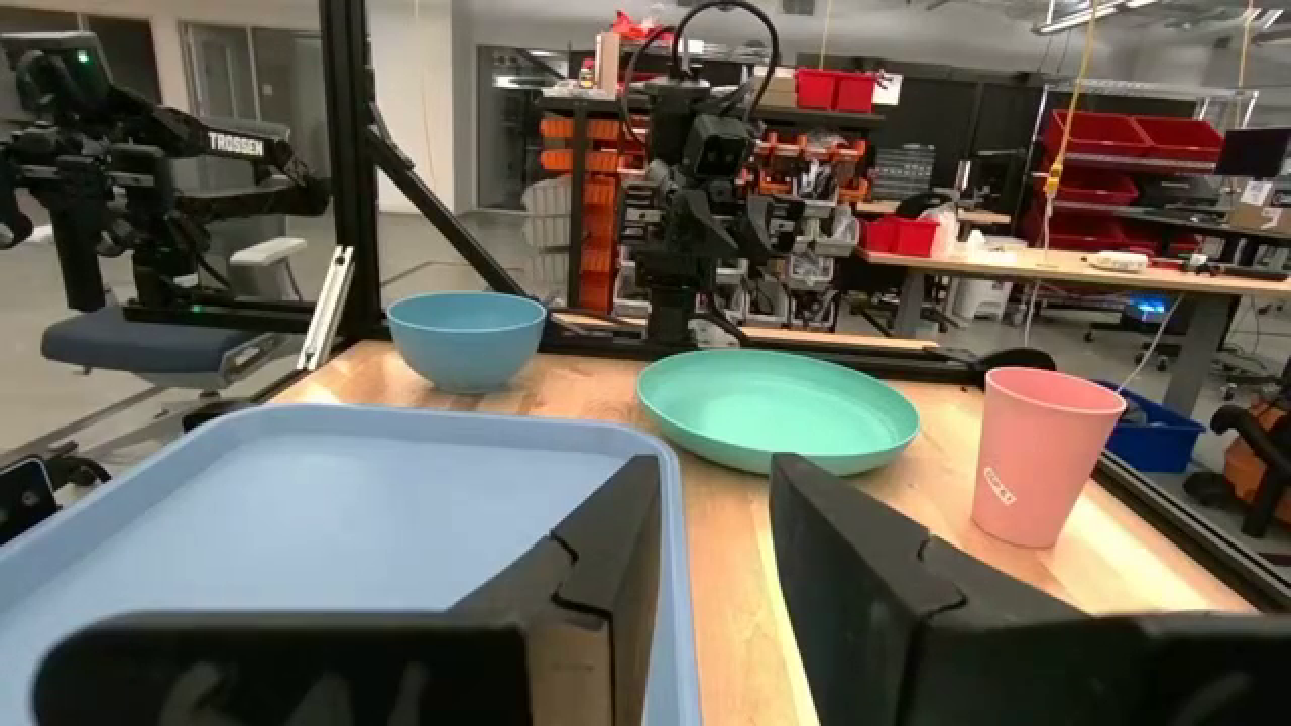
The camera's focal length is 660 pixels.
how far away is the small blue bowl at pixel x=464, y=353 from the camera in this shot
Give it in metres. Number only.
0.579

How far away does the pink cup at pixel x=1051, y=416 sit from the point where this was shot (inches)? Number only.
15.8

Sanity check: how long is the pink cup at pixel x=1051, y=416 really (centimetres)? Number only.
12.1

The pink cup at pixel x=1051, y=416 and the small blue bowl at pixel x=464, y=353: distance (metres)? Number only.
0.451

